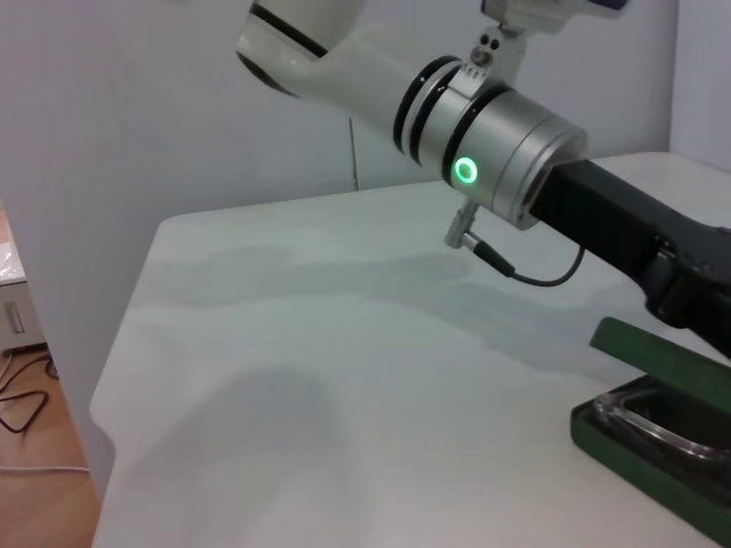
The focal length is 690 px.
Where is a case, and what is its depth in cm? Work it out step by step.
Pixel: (640, 456)
Edge pixels: (640, 489), (699, 355)
Size in the image = sqrt((699 - 640)**2 + (489 - 355)**2) = 146 px
Physical size ~ 6.8 cm
Distance = focal length * physical size / size in the image = 690 * 6.8 / 146 = 32.1 cm
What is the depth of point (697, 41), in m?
0.755
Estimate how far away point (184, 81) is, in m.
0.724
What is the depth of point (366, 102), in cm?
38.4
